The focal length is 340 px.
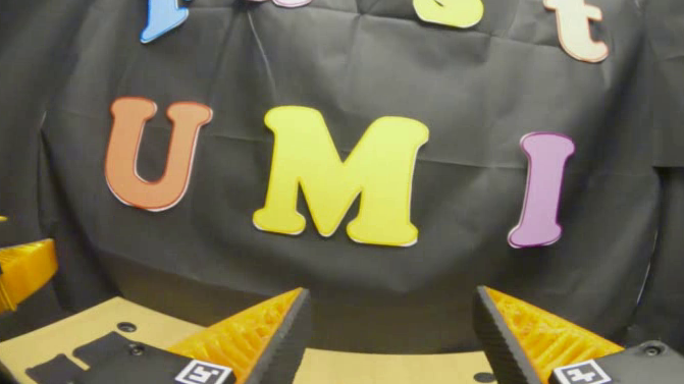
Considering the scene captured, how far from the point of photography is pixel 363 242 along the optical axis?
774 mm

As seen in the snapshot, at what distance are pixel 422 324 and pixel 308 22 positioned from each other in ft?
3.215

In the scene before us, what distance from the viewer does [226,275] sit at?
781 millimetres

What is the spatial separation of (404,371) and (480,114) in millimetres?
778

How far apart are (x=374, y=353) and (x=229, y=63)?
37.69 inches

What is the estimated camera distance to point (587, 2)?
0.848m

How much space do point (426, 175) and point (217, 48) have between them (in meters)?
0.715

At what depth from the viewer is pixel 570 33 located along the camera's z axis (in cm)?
84.4

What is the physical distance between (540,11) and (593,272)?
105.6 cm

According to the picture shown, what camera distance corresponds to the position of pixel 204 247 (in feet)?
2.572

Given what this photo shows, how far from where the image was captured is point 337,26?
818mm

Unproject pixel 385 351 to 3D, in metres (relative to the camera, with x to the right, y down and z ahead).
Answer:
(0.097, 0.485, 0.770)

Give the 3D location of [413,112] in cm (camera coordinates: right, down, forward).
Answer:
(18.2, -23.2, 80.5)

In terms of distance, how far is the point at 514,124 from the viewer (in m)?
0.799

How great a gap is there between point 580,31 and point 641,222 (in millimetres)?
839

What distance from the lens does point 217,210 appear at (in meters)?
0.786

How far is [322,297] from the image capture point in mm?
778

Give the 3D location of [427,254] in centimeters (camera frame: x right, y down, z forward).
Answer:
(20.3, 17.5, 76.3)
